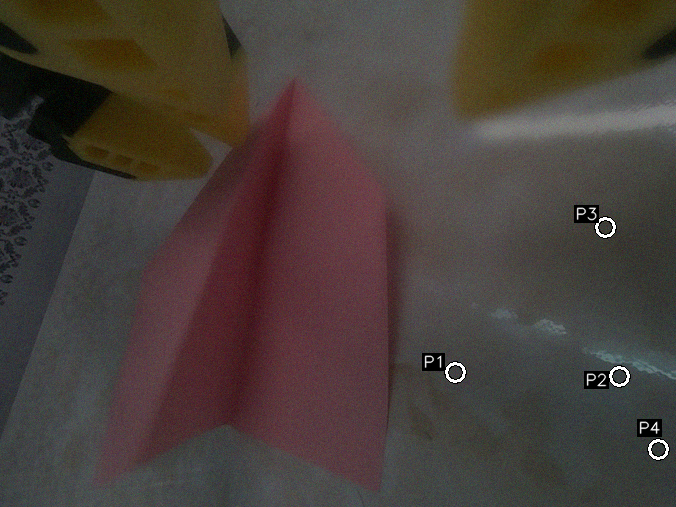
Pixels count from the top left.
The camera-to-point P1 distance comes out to 127 mm.
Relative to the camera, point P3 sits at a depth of 108 mm.
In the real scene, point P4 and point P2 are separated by 16 mm, point to point.
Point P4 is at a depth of 89 mm.
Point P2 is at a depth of 97 mm.
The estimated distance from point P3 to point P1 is 58 mm.
